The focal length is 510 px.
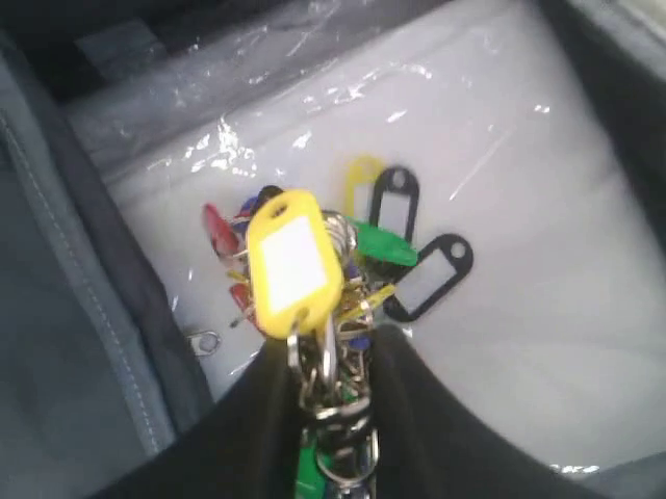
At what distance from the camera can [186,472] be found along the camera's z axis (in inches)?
2.53

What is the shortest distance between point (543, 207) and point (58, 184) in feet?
0.61

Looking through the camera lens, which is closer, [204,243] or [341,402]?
[341,402]

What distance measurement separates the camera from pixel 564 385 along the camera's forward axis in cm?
21.1

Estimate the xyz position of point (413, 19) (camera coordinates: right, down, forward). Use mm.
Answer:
(34, -86, 213)

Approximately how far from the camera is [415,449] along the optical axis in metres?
0.07

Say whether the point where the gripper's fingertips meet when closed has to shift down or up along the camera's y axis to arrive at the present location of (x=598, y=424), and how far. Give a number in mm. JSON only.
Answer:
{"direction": "down", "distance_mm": 46}

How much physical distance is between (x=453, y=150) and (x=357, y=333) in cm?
12.8

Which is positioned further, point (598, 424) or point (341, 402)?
point (598, 424)

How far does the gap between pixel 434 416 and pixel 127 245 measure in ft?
0.49

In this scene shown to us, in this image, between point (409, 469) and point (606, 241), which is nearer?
point (409, 469)

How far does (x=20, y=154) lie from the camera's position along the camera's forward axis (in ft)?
0.56

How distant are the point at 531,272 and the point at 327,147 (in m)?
0.10

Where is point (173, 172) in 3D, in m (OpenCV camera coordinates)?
(-0.068, -0.024, 0.221)

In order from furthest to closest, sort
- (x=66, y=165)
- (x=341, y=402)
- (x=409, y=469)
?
(x=66, y=165), (x=341, y=402), (x=409, y=469)

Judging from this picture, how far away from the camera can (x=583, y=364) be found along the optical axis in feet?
0.70

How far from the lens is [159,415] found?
189 millimetres

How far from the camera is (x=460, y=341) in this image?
21.3 cm

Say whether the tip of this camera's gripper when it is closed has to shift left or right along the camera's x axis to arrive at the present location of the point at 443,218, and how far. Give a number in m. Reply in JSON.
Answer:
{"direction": "right", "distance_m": 0.046}

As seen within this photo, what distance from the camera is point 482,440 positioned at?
0.223 feet

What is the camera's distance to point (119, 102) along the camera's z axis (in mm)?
219

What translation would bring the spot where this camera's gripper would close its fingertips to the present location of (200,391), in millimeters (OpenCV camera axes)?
(-52, 29, 79)

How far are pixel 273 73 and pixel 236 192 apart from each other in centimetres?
5.4

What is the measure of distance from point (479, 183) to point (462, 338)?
0.07m

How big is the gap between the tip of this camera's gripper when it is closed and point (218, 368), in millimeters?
110

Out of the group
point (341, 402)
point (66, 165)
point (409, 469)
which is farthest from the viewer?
point (66, 165)

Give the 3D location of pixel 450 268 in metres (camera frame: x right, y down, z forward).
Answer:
(0.049, 0.017, 0.215)
